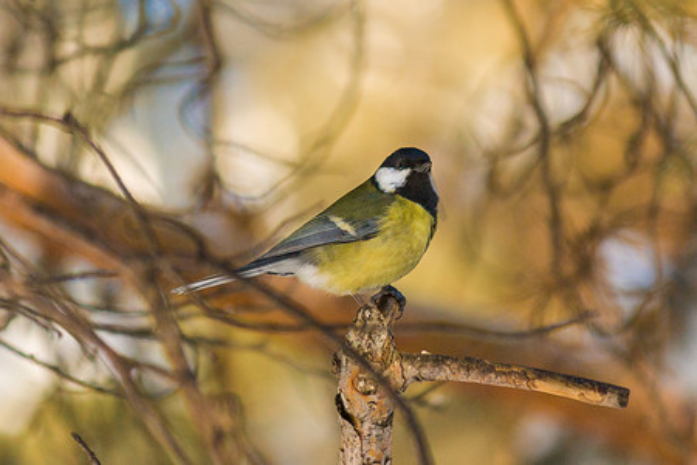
Operator: Any idea how wide the bird is? Use centimetres.
Robot: 6.0
Operator: Along whichever side is longest, how long is the bird? Use centimetres.
Robot: 13.7
Operator: Sanity check: how long is the perch branch at pixel [510, 378] really? Use centimetres.
Robot: 8.8
